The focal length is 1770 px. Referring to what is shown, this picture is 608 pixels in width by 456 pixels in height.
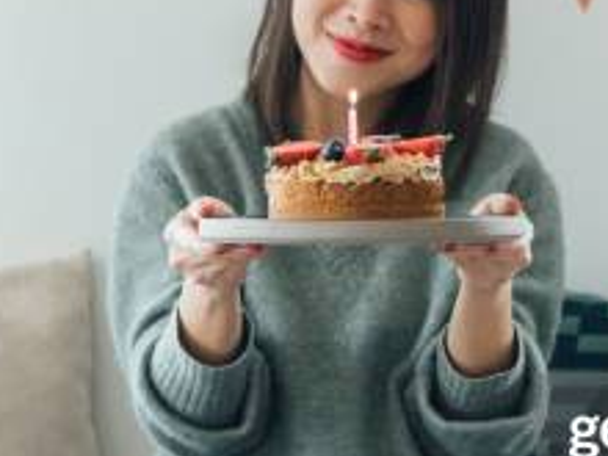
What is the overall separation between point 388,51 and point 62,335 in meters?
0.55

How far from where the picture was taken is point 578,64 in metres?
2.00

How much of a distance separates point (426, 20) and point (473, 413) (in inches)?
15.1

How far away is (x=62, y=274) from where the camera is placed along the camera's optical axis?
202 centimetres

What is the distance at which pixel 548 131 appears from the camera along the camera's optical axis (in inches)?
78.9

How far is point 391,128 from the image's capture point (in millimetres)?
1778

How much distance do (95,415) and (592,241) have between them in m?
0.61

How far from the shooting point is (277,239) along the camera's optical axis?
1.41 m

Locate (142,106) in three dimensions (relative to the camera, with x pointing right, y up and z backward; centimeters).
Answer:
(-18, 14, -204)

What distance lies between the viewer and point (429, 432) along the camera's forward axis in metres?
1.59

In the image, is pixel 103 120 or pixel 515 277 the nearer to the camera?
pixel 515 277

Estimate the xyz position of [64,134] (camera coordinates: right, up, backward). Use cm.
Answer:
(-27, 11, -205)

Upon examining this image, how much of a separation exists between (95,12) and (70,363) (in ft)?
1.31

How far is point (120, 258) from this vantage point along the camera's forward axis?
1.73 meters

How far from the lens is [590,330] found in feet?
6.20

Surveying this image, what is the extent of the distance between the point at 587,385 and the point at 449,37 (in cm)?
43

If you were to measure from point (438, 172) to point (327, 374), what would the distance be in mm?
242

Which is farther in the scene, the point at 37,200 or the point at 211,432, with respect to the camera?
the point at 37,200

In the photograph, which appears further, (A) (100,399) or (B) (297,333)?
(A) (100,399)

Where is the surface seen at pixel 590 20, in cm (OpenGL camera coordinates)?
(32, 23, -199)

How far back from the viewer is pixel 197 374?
5.04 feet
